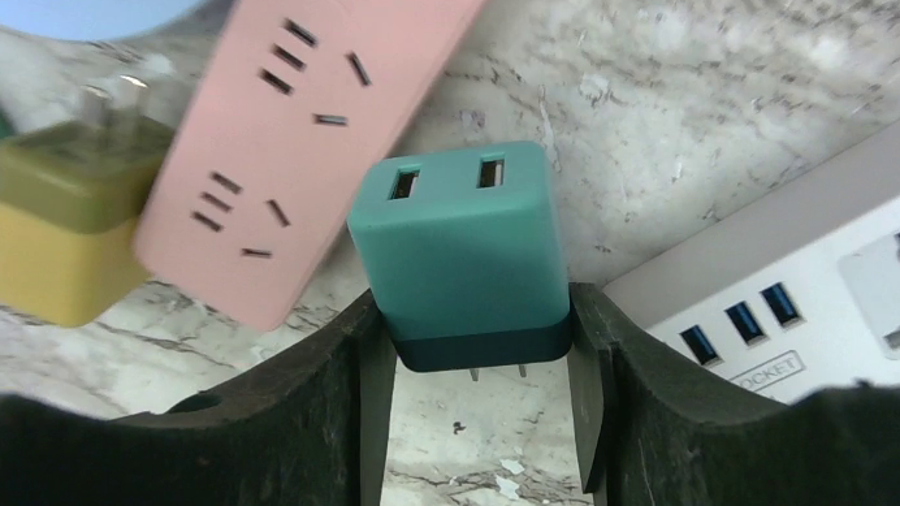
> Is rightward gripper motion going to take it toward the yellow plug @ <76, 168>?
1: Yes 2: No
2: No
> To get to the yellow plug @ <76, 168>, must the teal plug @ <451, 223> move right or left in the picture?
1: left 2: right
1: left
